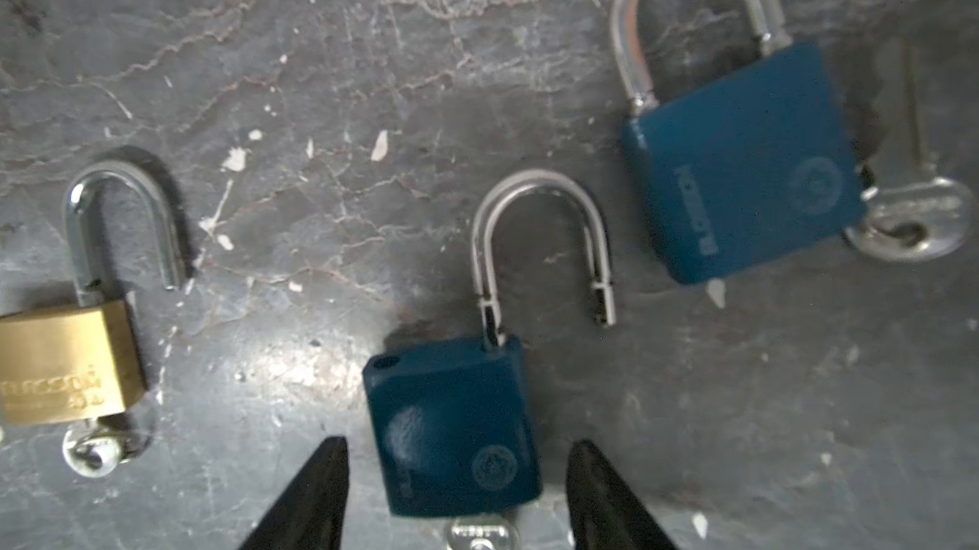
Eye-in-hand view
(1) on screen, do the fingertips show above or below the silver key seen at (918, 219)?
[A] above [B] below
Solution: [B]
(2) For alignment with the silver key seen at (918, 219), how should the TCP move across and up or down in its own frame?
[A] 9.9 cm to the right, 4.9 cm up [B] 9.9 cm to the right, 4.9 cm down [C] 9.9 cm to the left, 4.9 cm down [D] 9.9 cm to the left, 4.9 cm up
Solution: [A]
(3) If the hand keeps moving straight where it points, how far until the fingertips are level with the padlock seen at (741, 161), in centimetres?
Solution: 1.3 cm
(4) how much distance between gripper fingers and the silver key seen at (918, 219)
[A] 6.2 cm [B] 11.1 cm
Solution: [B]
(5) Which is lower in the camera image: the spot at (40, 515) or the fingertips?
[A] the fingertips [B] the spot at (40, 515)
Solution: [B]
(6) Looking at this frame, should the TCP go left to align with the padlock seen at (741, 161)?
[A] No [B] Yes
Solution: [A]
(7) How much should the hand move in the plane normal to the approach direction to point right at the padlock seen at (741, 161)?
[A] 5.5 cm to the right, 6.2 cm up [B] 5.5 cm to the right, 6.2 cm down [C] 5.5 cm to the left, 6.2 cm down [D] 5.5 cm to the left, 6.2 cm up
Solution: [A]
